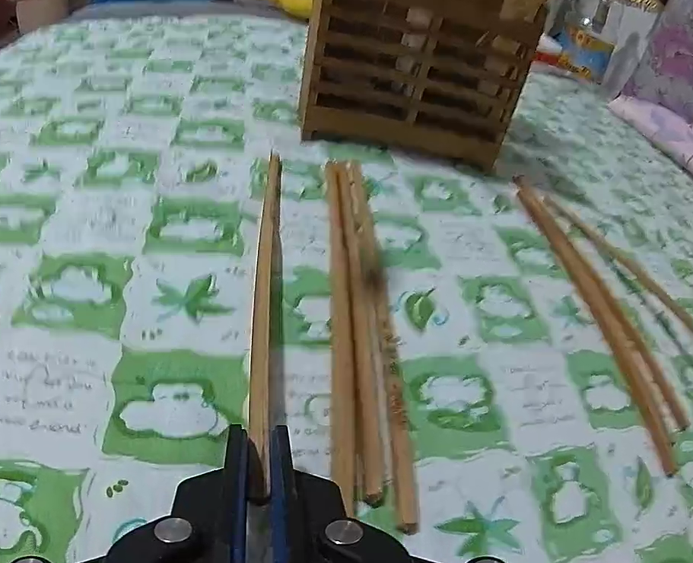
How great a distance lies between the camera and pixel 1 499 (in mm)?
93

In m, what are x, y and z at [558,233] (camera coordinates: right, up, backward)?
(0.142, 0.034, -0.289)

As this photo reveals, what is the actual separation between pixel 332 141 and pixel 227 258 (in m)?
0.143

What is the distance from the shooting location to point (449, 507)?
0.134 meters

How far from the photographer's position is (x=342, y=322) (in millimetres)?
179

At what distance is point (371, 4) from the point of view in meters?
0.247

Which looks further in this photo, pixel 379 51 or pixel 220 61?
pixel 220 61

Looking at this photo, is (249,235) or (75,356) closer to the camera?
(75,356)

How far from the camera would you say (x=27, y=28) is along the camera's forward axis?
4.598 feet

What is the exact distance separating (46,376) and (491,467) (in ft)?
0.509

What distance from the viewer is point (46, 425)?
0.116m

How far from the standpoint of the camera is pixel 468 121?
0.305 metres

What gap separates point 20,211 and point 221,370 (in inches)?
5.37

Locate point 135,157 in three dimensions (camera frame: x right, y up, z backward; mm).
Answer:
(-116, 73, -239)

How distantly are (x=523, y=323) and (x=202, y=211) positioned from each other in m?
0.162

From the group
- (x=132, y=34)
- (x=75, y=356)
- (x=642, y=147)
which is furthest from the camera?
(x=642, y=147)

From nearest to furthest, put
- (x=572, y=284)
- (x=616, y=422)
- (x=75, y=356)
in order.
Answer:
(x=75, y=356), (x=616, y=422), (x=572, y=284)

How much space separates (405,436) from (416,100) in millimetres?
222

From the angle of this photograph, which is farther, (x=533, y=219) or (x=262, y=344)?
(x=533, y=219)

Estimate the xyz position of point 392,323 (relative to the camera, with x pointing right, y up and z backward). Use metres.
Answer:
(0.019, -0.017, -0.188)

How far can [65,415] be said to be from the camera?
0.120m

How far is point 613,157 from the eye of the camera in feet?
1.577

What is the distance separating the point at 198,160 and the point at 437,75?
163mm
